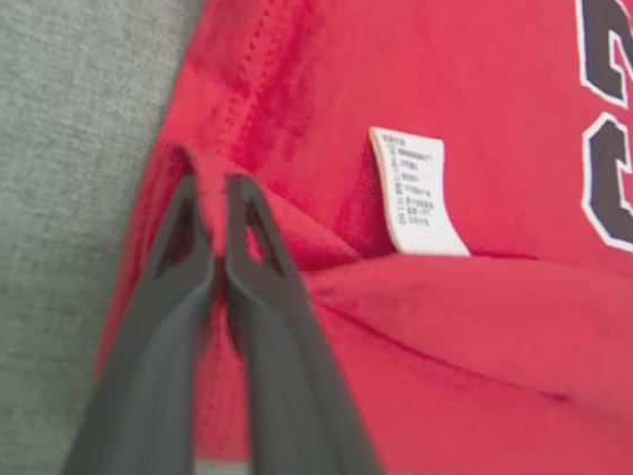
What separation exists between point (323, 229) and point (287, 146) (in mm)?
19

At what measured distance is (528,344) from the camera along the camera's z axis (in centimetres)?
15.5

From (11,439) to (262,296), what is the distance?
51mm

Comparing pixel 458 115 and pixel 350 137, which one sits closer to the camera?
pixel 350 137

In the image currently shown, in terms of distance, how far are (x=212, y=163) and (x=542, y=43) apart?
125 millimetres

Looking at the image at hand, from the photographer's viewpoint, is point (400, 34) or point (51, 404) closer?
point (51, 404)

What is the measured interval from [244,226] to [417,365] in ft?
0.215

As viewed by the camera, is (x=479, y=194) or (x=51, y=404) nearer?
(x=51, y=404)

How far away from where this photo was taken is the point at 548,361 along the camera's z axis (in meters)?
0.159

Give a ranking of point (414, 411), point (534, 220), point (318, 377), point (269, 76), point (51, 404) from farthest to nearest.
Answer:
point (534, 220), point (414, 411), point (269, 76), point (51, 404), point (318, 377)

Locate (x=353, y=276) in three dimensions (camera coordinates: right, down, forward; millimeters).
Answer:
(7, 8, 119)

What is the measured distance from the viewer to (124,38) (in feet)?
0.333

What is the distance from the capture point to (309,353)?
0.072m

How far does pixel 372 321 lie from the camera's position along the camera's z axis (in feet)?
0.414

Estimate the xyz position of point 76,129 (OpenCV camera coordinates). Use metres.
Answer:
(-0.044, -0.019, 0.096)

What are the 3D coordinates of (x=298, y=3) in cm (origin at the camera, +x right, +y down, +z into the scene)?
(-0.3, -5.0, 11.4)

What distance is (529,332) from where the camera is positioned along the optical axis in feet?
0.506

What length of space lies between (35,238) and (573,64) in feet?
0.560

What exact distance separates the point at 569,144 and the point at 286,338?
0.460 ft

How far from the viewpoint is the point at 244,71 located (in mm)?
112

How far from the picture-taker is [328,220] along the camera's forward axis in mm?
124

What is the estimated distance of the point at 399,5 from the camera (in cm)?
14.0

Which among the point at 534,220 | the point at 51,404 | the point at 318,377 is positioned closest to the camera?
the point at 318,377
